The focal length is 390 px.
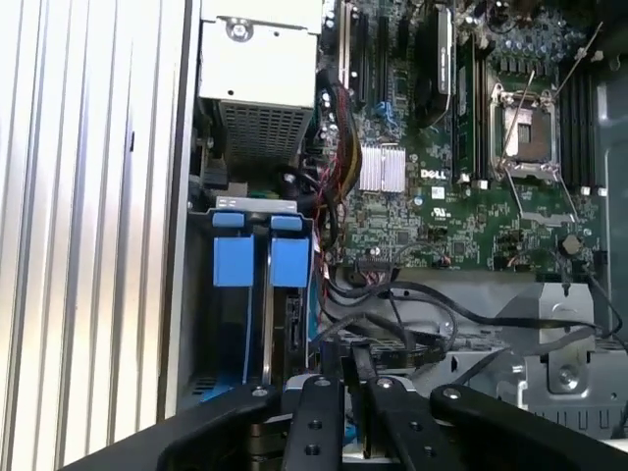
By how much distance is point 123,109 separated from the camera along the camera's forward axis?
35.4 centimetres

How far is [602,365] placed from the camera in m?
0.304

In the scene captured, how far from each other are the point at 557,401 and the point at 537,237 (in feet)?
0.539

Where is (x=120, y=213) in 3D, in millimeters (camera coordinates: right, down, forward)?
(-172, -24, 345)

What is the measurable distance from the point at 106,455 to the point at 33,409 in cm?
32.7

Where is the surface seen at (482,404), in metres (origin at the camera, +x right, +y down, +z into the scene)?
(0.039, 0.038, 0.090)

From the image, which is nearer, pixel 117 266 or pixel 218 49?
pixel 218 49

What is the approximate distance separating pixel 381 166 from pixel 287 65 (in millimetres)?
171

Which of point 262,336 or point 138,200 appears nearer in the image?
point 262,336

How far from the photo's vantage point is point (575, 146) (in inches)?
15.76

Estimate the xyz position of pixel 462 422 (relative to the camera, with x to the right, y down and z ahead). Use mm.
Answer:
(35, 42, 89)

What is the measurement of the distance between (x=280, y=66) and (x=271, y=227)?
0.088 metres

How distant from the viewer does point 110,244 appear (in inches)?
13.43

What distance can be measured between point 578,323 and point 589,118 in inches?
9.66

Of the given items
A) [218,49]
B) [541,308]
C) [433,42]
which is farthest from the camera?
[433,42]

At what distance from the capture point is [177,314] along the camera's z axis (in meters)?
0.191

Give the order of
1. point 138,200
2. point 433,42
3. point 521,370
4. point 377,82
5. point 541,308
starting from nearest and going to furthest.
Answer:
point 521,370, point 541,308, point 433,42, point 138,200, point 377,82

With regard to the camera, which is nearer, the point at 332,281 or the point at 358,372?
the point at 358,372

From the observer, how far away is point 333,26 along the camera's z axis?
361 millimetres

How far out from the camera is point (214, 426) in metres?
0.086

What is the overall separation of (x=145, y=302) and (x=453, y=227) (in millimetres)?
295

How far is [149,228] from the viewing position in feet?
1.147

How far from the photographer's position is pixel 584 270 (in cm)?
39.6
